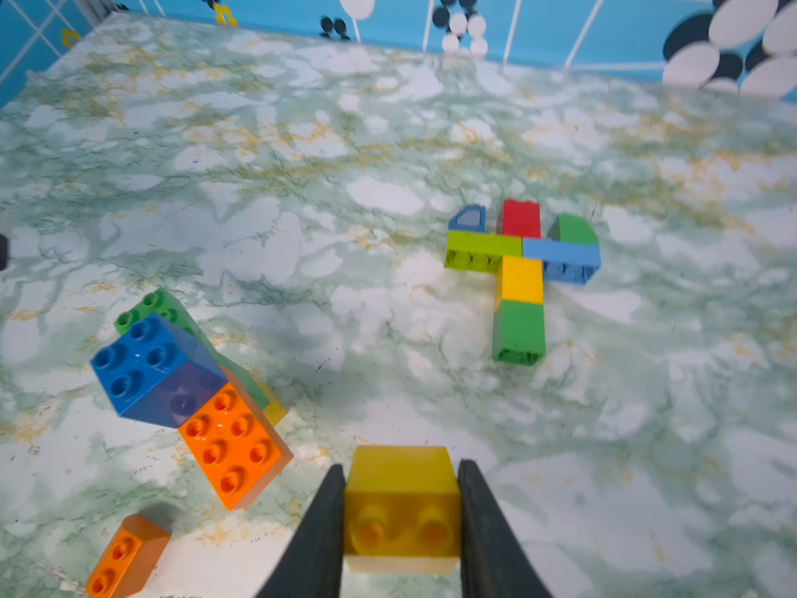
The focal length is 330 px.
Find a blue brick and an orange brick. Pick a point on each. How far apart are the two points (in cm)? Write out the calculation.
Blue brick: at (158, 372), depth ≈ 14.2 cm
Orange brick: at (125, 565), depth ≈ 19.9 cm
Gap in the image plane ≈ 13.4 cm
Depth gap = 19.9 - 14.2 = 5.7 cm
Straight-line distance = √(gap in the image plane² + depth gap²) = √(13.4² + 5.7²) = 14.6 cm
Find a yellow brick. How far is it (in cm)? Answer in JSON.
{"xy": [401, 497], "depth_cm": 8.5}
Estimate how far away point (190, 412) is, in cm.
16.4
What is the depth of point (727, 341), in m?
0.28
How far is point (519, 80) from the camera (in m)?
0.44
